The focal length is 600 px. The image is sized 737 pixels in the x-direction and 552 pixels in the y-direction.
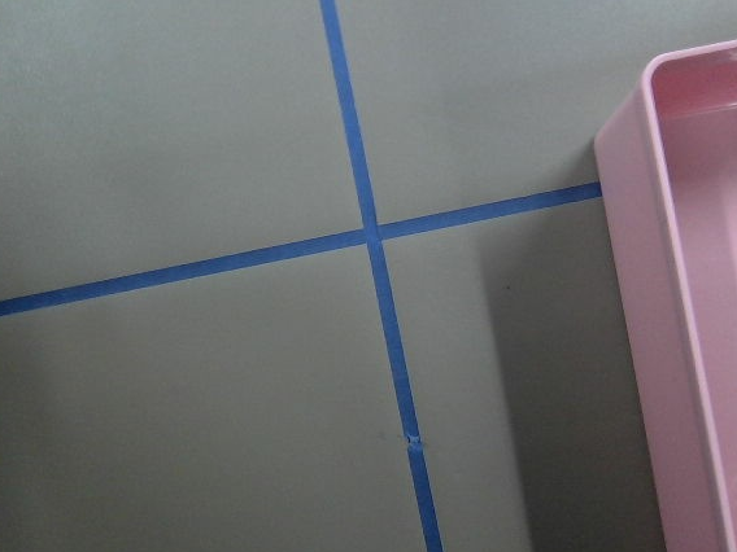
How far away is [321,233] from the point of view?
38.7 centimetres

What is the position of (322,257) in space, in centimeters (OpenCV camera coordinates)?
(-2.9, -1.2, 38.6)

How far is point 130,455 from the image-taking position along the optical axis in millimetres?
389

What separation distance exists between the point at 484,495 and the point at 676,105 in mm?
269

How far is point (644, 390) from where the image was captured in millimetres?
361

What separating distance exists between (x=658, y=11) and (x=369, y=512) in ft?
1.210

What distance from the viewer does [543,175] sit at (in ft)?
1.252

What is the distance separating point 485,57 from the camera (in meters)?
0.385

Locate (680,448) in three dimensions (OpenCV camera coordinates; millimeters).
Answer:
(163, 91, 314)

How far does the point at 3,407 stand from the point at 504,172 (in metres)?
0.356

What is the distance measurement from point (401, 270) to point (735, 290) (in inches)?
8.15

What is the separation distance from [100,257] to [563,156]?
0.997 ft

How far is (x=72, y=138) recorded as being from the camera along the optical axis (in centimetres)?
39.4

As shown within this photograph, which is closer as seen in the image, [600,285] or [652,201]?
[652,201]

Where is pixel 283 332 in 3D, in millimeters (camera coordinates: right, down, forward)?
(-54, 36, 387)

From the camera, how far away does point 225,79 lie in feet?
1.283

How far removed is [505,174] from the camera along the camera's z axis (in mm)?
383

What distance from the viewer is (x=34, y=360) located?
39.3 centimetres

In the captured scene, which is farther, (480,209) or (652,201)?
(480,209)

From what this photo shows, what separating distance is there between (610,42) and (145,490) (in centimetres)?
41.3
